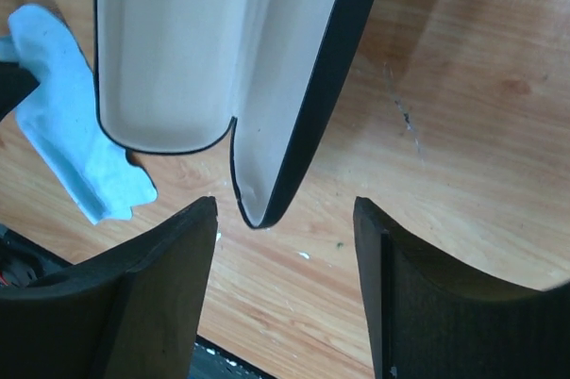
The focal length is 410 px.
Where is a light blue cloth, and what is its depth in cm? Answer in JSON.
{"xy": [108, 185], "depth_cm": 28.4}
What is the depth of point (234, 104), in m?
0.202
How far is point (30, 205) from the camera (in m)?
0.357
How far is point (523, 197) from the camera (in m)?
0.160
